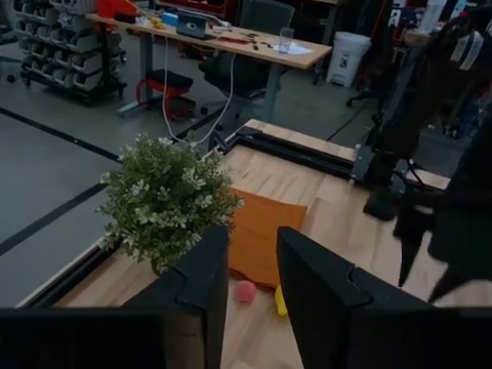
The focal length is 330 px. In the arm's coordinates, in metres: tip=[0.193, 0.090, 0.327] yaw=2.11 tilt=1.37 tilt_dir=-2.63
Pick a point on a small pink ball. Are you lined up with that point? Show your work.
Small pink ball: at (245, 287)
Where the gripper would land if lowered straight down: below the picture
Gap right in the picture ≈ 0.059 m
Gap up in the picture ≈ 0.261 m
Picture right, in the arm's axes = (cos(yaw), sin(yaw)) = (cos(2.11), sin(2.11)) = (-0.513, 0.858)
Picture up, in the arm's axes = (-sin(yaw), cos(yaw)) = (-0.858, -0.513)
Move = gap right × picture right + gap up × picture up = 0.059 × (-0.513, 0.858) + 0.261 × (-0.858, -0.513) = (-0.254, -0.083) m
New position = tip + move = (0.193, 0.090) + (-0.254, -0.083) = (-0.061, 0.007) m
Distance to move = √((-0.254)² + (-0.083)²) = 0.267 m
Lined up (within 0.02 m)? 0.267 ≥ 0.02, so no
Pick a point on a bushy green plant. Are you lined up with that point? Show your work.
Bushy green plant: at (172, 198)
Where the gripper would land if lowered straight down: below the picture
Gap right in the picture ≈ -0.054 m
Gap up in the picture ≈ 0.253 m
Picture right, in the arm's axes = (cos(yaw), sin(yaw)) = (cos(2.11), sin(2.11)) = (-0.513, 0.858)
Picture up, in the arm's axes = (-sin(yaw), cos(yaw)) = (-0.858, -0.513)
Move = gap right × picture right + gap up × picture up = -0.054 × (-0.513, 0.858) + 0.253 × (-0.858, -0.513) = (-0.189, -0.176) m
New position = tip + move = (0.193, 0.090) + (-0.189, -0.176) = (0.004, -0.086) m
Distance to move = √((-0.189)² + (-0.176)²) = 0.258 m
Lined up (within 0.02 m)? 0.258 ≥ 0.02, so no
